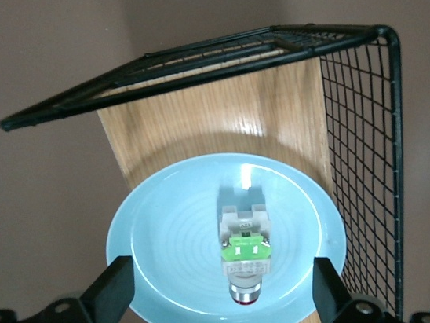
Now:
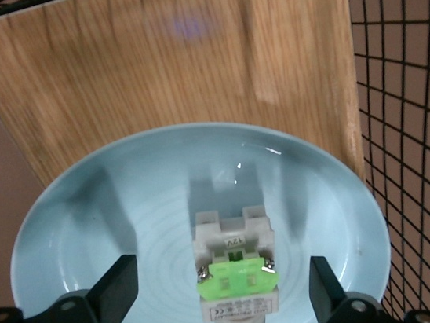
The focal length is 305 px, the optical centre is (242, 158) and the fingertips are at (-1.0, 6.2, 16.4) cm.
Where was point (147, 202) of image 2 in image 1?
[191, 198]
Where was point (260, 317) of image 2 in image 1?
[259, 277]
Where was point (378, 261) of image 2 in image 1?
[339, 247]
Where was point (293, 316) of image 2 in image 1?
[282, 286]
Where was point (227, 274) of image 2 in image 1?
[240, 244]
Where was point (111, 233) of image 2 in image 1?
[166, 217]
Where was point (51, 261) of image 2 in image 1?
[127, 232]
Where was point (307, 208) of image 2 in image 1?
[293, 208]
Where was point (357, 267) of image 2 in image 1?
[327, 251]
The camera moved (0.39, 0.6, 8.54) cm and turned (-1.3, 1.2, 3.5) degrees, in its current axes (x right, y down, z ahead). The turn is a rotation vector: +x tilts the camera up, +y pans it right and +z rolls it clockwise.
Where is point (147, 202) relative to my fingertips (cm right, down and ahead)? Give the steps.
In image 1: (191, 198)
Lens distortion: small
Corrected for the turn = (191, 198) rotated by (1.3, -1.2, -3.5) degrees = (187, 194)
Disparity in x = 187 − 147 = 40 px
Pixels from centre = 187 − 242 = -55 px
Depth = (focal length × move right − pixels from centre × move ahead) ÷ disparity = (305 × 0.39 − (-55) × 8.54) ÷ 40 = (118.95 − (-469.7)) ÷ 40 = 588.65 ÷ 40 = 14.7 cm
Right of the camera = (x − centre x) × depth ÷ focal length = (147 − 242) × 14.7 ÷ 305 = -4.6 cm
Down from the camera = (y − centre y) × depth ÷ focal length = (202 − 158) × 14.7 ÷ 305 = 2.1 cm
Offset = (right, down, depth) − fingertips = (-4.6, 2.1, 14.7) − (-1.0, 6.2, 16.4) = (-3.6, -4.1, -1.7) cm
If I closed now, would that point be between the fingertips? no
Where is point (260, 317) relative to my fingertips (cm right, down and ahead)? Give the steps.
In image 1: (259, 277)
Lens distortion: small
Corrected for the turn = (259, 277) rotated by (1.3, -1.2, -3.5) degrees = (259, 268)
Disparity in y = 268 − 317 = -49 px
Pixels from centre = 268 − 158 = 110 px
Depth = (focal length × move down − pixels from centre × move ahead) ÷ disparity = (305 × 0.6 − 110 × 8.54) ÷ (-49) = (183 − 939.4) ÷ (-49) = -756.4 ÷ (-49) = 15.4 cm
Right of the camera = (x − centre x) × depth ÷ focal length = (260 − 242) × 15.4 ÷ 305 = 0.9 cm
Down from the camera = (y − centre y) × depth ÷ focal length = (317 − 158) × 15.4 ÷ 305 = 8.0 cm
Offset = (right, down, depth) − fingertips = (0.9, 8.0, 15.4) − (-1.0, 6.2, 16.4) = (1.9, 1.8, -1.0) cm
If I closed now, would that point be between the fingertips? maybe
